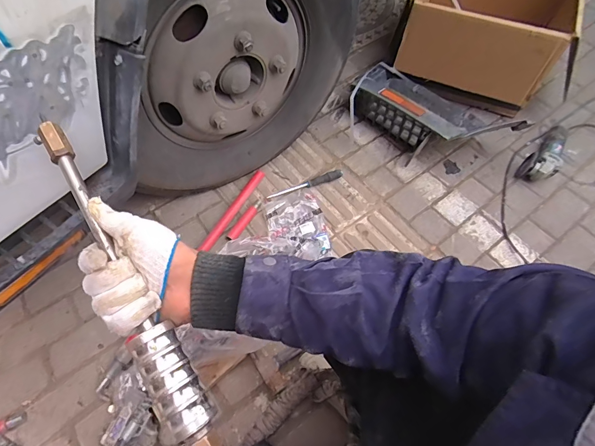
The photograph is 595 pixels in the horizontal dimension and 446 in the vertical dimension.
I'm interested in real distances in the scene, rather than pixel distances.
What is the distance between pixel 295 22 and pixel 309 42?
0.08 m

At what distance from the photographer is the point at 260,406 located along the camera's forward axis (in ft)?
2.67

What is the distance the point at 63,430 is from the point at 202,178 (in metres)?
0.68

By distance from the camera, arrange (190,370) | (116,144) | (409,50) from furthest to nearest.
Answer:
(409,50)
(116,144)
(190,370)

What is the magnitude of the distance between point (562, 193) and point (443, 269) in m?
1.03

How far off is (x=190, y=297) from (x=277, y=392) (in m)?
0.55

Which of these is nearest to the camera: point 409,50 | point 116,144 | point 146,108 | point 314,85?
point 116,144

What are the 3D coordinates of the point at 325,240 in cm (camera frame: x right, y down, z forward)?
(7.4, 4.7, 99.7)

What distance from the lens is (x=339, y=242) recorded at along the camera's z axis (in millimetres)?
1033

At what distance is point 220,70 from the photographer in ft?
2.45

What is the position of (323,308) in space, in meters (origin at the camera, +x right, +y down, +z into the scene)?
(0.023, 0.081, 0.342)

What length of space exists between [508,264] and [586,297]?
2.845 ft

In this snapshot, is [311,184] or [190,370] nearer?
[190,370]

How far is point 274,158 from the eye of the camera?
115.5 centimetres

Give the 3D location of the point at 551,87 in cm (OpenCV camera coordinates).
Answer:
(85.9, -46.1, 123.6)

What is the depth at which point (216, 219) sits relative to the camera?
1055mm

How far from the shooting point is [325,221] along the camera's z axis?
1.05 metres

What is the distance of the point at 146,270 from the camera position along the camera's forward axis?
345 millimetres

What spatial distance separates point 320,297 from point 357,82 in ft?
3.28

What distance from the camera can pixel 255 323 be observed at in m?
0.36

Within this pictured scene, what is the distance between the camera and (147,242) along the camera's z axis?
346mm

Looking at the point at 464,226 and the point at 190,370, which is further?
the point at 464,226

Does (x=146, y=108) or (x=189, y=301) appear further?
(x=146, y=108)
